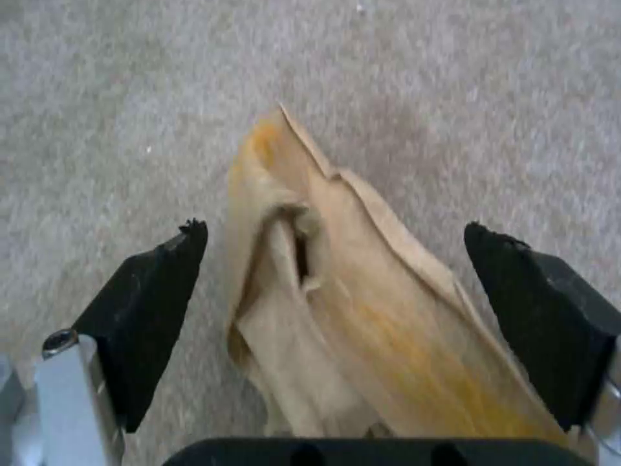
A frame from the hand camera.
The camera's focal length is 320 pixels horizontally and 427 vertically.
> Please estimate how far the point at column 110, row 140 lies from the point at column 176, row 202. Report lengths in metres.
0.058 m
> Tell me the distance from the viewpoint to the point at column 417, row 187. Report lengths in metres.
0.164 m
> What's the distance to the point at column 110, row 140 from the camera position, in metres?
0.183 m
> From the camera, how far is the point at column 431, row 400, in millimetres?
117 mm
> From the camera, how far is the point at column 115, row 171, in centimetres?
17.4 cm
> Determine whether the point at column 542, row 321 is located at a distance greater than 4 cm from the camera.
Yes
